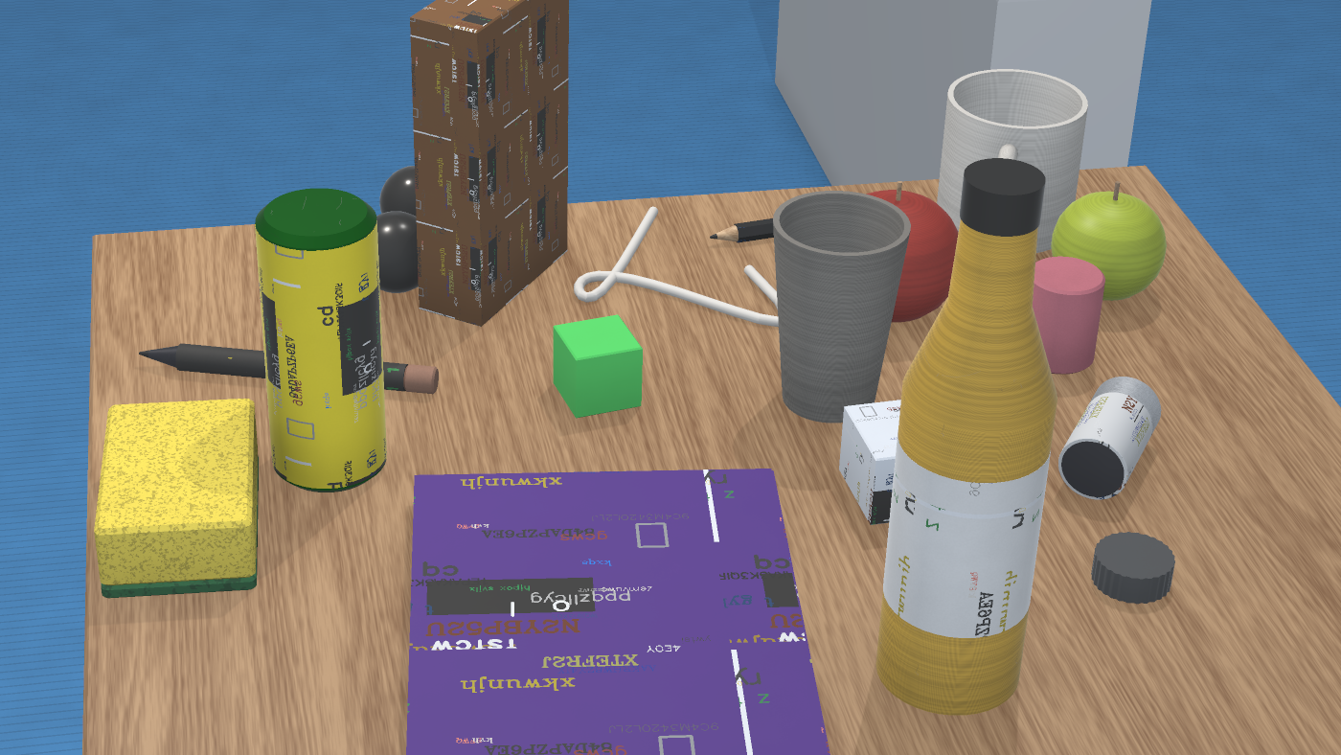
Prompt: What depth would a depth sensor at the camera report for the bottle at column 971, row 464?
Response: 89.7 centimetres

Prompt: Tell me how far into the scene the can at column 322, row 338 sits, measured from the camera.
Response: 103.6 centimetres

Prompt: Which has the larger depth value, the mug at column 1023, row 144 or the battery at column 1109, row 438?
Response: the mug

